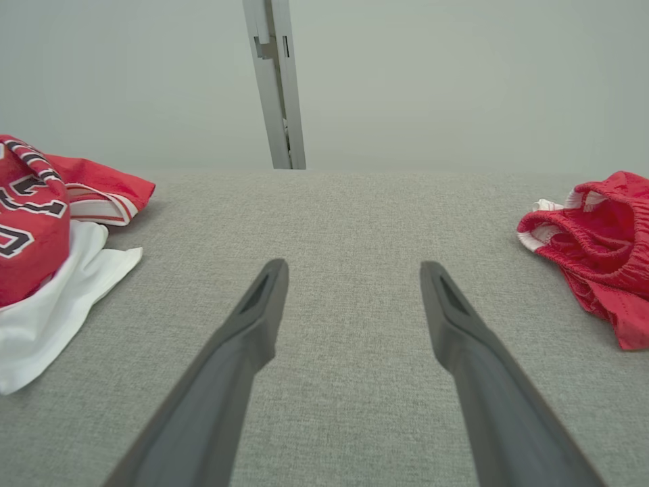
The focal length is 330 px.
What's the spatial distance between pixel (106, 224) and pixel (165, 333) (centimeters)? Close to 17.7 cm.
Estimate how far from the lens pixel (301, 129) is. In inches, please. Estimated at 28.3 in.
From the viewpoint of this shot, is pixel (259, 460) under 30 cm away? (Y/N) Y.
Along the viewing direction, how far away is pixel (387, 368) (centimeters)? Roughly 19.3 cm.
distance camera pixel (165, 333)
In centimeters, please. 22.4 cm, roughly.
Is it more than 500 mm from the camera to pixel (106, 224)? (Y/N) N.
